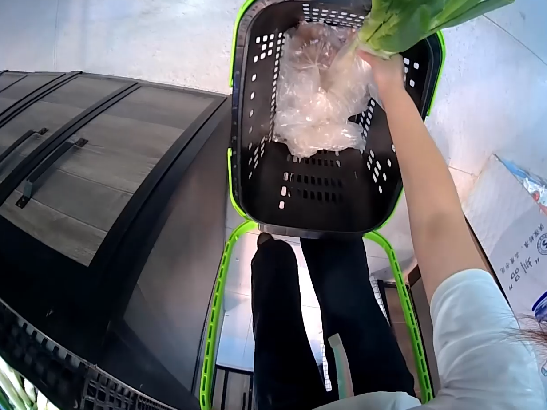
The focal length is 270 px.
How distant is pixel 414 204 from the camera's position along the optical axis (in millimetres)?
340

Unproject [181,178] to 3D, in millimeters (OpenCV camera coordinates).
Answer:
(-193, -52, 541)

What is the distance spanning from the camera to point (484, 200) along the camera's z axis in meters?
0.836

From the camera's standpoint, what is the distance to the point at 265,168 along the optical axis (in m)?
0.695

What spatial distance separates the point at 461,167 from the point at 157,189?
41.45 inches

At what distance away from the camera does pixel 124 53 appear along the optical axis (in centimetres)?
80.1

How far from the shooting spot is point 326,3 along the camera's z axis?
0.351 m

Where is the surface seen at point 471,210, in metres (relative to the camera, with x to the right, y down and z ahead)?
(0.818, 0.036, 0.922)

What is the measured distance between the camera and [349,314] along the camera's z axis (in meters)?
0.529

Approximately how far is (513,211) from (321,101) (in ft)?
2.517

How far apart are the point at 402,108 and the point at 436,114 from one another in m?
0.555

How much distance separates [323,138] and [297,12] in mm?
357

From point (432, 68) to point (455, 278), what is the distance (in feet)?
1.176

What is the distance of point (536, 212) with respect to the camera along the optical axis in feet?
1.884

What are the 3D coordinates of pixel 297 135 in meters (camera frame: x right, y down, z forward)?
(0.062, -0.186, 0.715)

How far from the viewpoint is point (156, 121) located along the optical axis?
2.088ft

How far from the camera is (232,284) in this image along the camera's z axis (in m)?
1.558

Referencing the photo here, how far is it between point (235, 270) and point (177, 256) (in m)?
0.946
